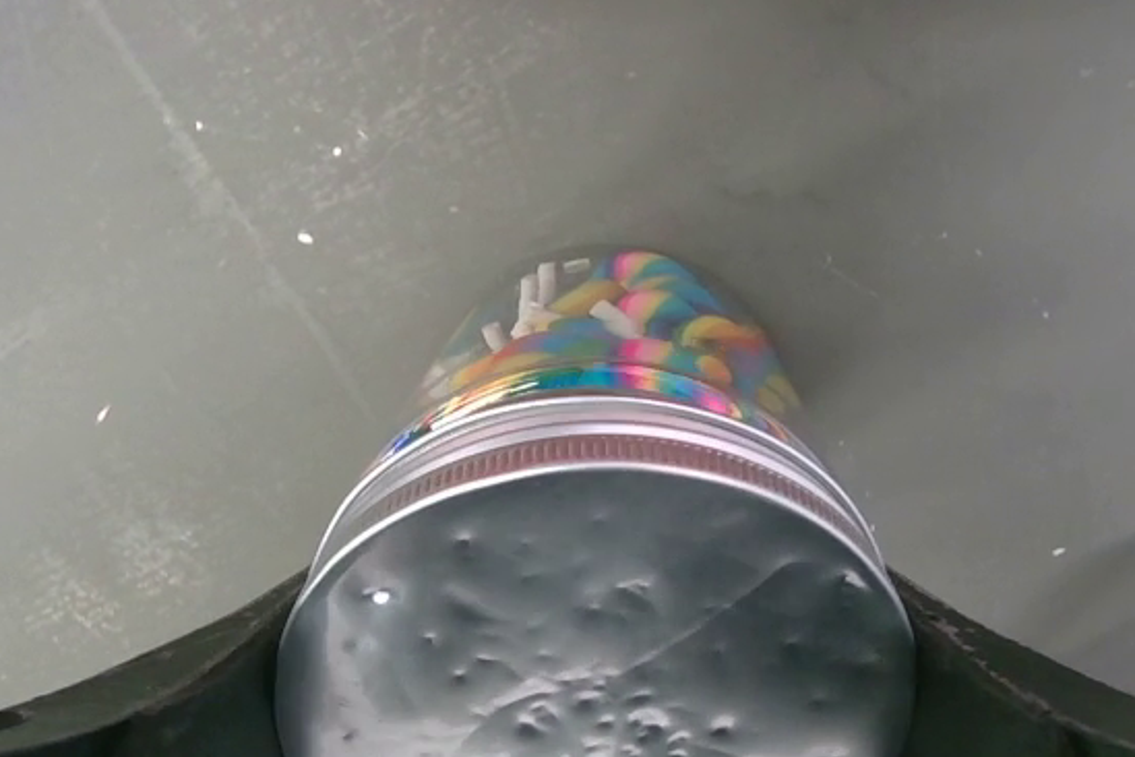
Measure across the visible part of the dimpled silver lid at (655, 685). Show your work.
Physical span ≈ 8.1 cm
Edge pixels: (283, 644), (908, 713)
Span in pixels = sqrt((908 - 283)^2 + (713 - 644)^2) = 629 px
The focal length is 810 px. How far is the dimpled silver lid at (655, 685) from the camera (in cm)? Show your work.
Depth = focal length * physical span / span in pixels = 810 * 8.1 / 629 = 10.4 cm
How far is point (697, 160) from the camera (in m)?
0.174
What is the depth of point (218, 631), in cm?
10.2
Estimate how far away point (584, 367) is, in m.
0.117
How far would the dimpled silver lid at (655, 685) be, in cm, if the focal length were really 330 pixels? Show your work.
Depth = focal length * physical span / span in pixels = 330 * 8.1 / 629 = 4.2 cm
